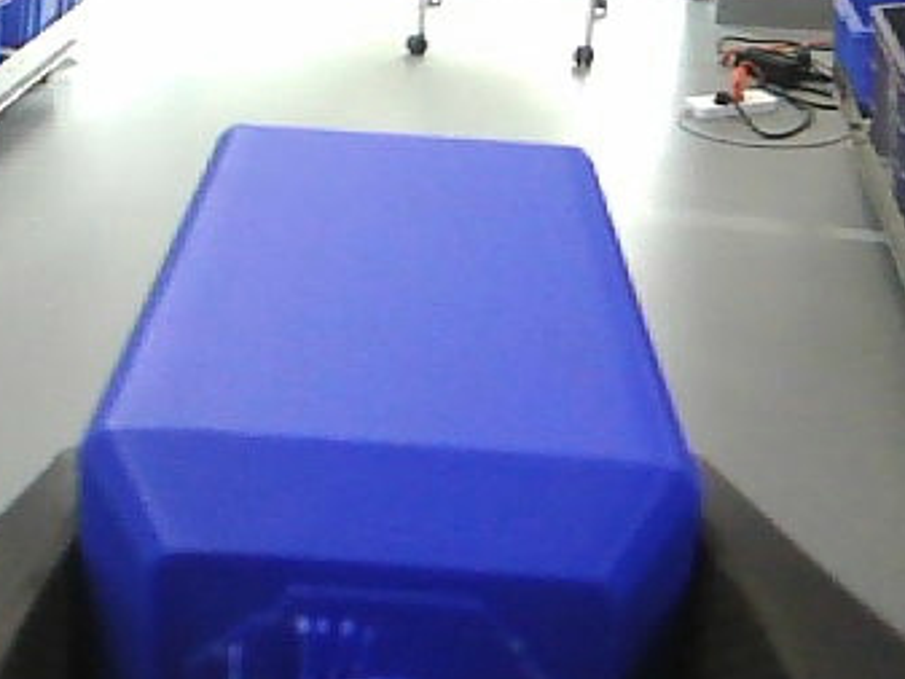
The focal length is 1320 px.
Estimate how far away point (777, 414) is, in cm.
196.6
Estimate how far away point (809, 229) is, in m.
2.537
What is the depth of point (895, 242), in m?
2.072
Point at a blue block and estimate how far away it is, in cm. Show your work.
Pixel: (390, 422)
Edge pixels: (79, 515), (702, 515)
Apparent span = 702 - 79 = 623 px
True span ≈ 4.6 cm
Distance from the camera = focal length · true span / apparent span = 1320 · 4.6 / 623 = 9.7 cm
